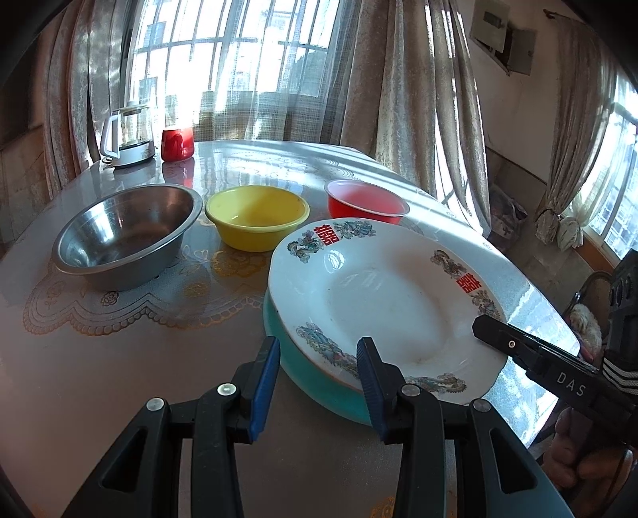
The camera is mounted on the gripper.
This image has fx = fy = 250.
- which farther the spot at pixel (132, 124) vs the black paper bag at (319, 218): Black paper bag not found.
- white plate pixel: (383, 303)
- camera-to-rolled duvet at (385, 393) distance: Not visible.
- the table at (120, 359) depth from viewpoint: 134 millimeters.
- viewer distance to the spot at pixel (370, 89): 795 millimeters.
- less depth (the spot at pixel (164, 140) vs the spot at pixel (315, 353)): The spot at pixel (315, 353).
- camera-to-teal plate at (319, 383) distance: 146 millimeters.
